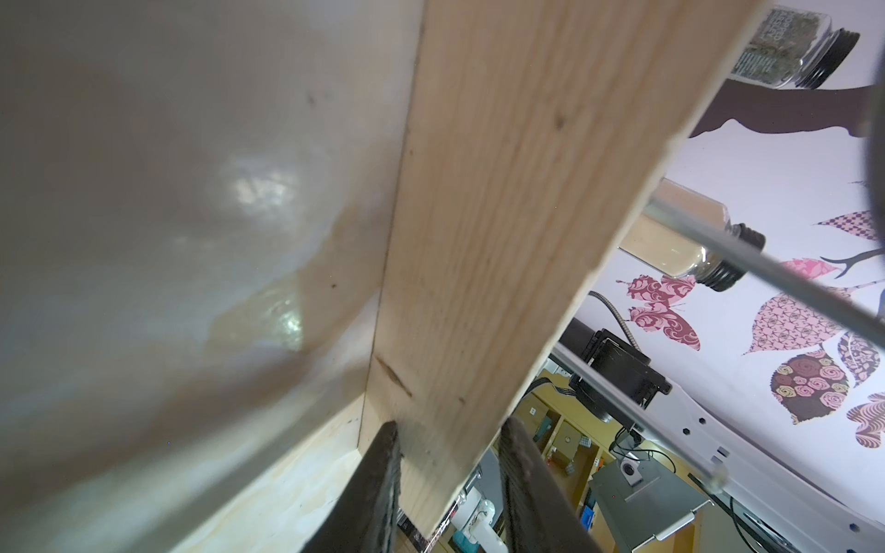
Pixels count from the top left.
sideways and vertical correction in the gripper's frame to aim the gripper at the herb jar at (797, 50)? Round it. 31 cm right and 12 cm up
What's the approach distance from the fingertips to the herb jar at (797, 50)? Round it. about 26 cm
